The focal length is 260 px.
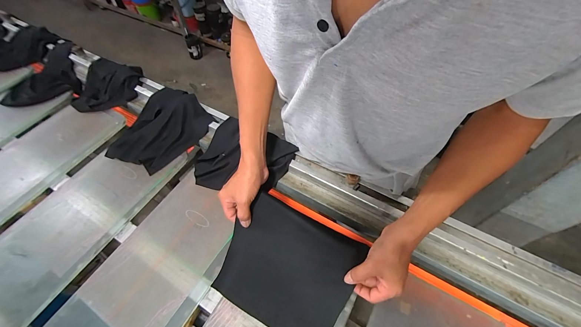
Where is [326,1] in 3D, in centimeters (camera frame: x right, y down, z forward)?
(2.9, -13.0, 20.6)

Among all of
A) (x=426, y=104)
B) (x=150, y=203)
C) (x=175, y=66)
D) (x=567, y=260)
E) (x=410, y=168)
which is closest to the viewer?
(x=426, y=104)

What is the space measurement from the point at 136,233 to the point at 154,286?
0.112 m

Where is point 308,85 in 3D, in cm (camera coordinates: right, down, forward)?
(2.1, -9.1, 30.1)

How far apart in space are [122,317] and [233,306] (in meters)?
0.178

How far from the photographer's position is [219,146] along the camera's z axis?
0.597 m

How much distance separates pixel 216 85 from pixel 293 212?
1627mm

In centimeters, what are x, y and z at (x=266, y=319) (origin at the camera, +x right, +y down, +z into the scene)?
(-3.8, 25.1, 41.4)

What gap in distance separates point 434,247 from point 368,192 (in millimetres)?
149

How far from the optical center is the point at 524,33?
6.95 inches

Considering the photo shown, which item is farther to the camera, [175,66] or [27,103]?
[175,66]

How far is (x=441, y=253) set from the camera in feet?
1.518

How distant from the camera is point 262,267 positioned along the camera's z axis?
17.83 inches

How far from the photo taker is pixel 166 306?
42.4 cm

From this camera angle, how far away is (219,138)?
600 millimetres

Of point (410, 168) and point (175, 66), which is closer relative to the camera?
point (410, 168)

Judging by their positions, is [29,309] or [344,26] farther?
[29,309]

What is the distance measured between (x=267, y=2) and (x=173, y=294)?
1.500ft

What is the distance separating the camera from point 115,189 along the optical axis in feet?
1.800

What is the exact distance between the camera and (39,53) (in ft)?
2.638

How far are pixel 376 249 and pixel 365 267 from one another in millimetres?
33

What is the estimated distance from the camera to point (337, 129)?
1.114 feet

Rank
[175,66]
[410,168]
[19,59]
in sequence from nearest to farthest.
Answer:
[410,168] → [19,59] → [175,66]
